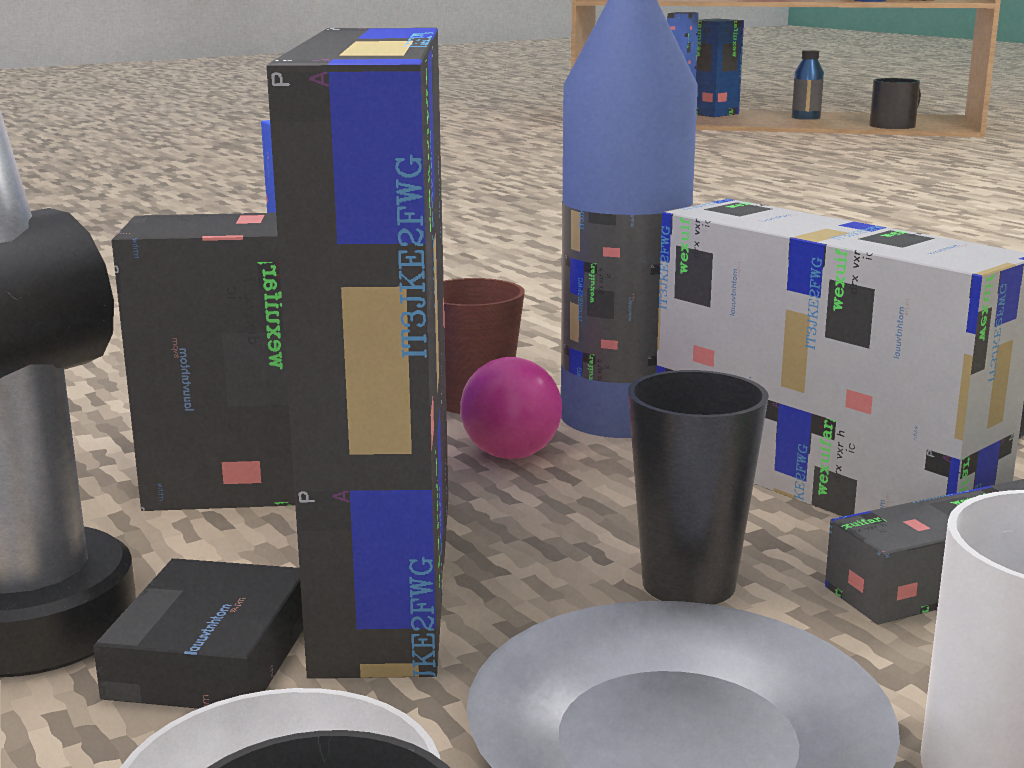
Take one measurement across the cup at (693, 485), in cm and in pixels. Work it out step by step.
True size: about 5.8 cm
Edge pixels: (635, 481), (751, 490)
Size in the image = sqrt((751 - 635)^2 + (490 - 481)^2) = 116 px
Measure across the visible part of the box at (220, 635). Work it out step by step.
True size: about 8.6 cm
Edge pixels: (110, 627), (295, 641)
Size in the image = sqrt((295 - 110)^2 + (641 - 627)^2) = 186 px
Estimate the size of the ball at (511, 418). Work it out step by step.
True size: about 6.5 cm
Edge pixels: (511, 357), (511, 458)
Size in the image = 458 - 357 = 101 px
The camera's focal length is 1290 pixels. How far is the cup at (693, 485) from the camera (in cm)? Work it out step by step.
Depth = focal length * true size / size in the image = 1290 * 5.8 / 116 = 64.5 cm
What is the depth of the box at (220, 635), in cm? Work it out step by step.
Depth = focal length * true size / size in the image = 1290 * 8.6 / 186 = 59.6 cm
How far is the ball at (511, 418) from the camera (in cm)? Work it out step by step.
Depth = focal length * true size / size in the image = 1290 * 6.5 / 101 = 83.0 cm
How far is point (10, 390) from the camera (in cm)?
57.5
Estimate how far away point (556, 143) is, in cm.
211.6
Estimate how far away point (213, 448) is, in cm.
76.2
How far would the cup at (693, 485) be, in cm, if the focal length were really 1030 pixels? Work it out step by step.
Depth = focal length * true size / size in the image = 1030 * 5.8 / 116 = 51.5 cm
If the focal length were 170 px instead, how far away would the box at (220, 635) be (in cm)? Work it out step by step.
Depth = focal length * true size / size in the image = 170 * 8.6 / 186 = 7.9 cm
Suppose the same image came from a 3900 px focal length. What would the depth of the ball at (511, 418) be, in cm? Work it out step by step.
Depth = focal length * true size / size in the image = 3900 * 6.5 / 101 = 251.0 cm
